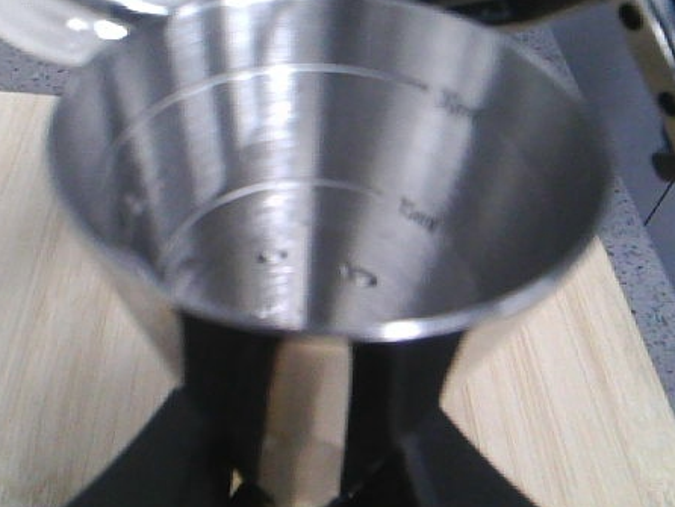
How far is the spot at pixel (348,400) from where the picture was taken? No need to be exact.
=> I'd estimate 6cm.
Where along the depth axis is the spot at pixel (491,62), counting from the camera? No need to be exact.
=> Approximately 8cm.
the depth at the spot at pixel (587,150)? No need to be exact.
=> It's about 8cm away.
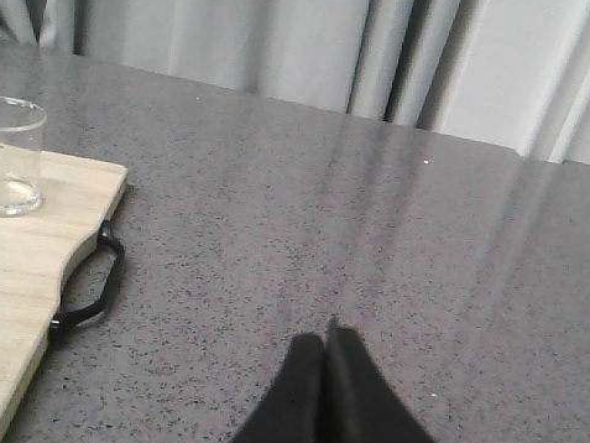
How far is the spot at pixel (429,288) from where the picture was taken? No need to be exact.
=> I'd estimate 45cm.
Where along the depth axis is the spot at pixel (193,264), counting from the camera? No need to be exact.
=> Approximately 42cm.
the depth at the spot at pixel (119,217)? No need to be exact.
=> It's about 45cm away.
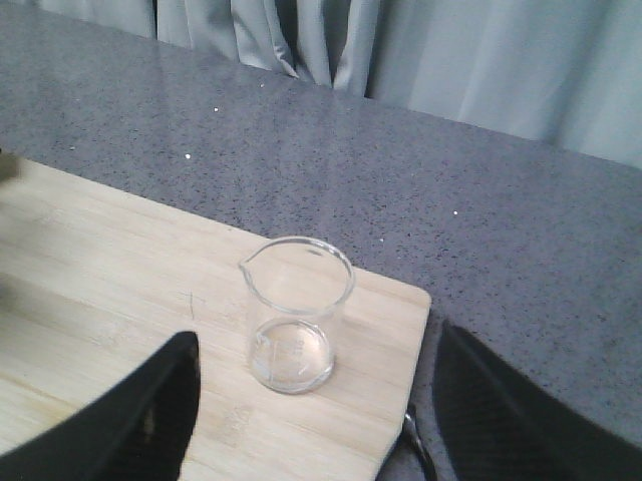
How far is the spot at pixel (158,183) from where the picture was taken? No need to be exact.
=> I'd estimate 39cm.
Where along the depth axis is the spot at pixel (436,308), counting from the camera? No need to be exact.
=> Approximately 32cm.
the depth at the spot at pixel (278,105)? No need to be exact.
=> It's about 54cm away.
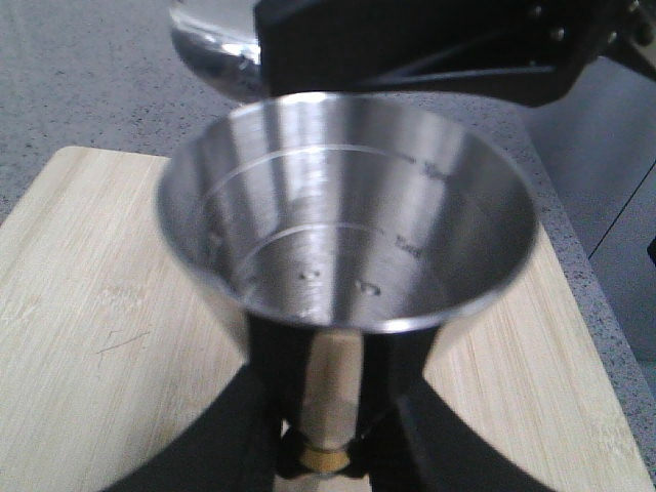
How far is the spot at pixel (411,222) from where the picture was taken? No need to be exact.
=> I'd estimate 10cm.
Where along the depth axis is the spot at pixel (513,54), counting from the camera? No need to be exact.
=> Approximately 12cm.
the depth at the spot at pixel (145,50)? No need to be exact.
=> It's about 43cm away.
